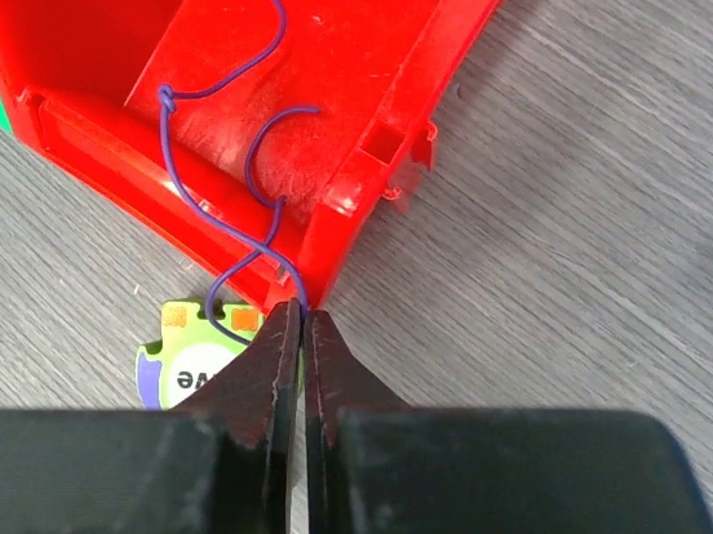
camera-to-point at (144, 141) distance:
169 mm
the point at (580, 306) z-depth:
184 mm
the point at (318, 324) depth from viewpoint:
126 mm
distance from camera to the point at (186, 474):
33 mm
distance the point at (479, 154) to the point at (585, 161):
33 mm
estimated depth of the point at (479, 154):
188 mm
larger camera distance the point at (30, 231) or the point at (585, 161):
The point at (30, 231)
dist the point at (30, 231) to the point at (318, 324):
151 mm
